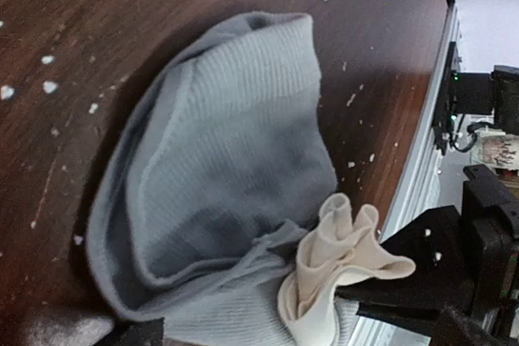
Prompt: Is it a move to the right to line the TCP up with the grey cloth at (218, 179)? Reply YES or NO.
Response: NO

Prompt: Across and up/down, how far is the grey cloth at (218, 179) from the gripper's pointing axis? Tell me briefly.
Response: You'd move 29 millimetres to the left and 35 millimetres up.

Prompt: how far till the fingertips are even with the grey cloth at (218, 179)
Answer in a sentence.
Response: In the pointing direction, the distance still to close between the jaws and the grey cloth at (218, 179) is 35 millimetres.

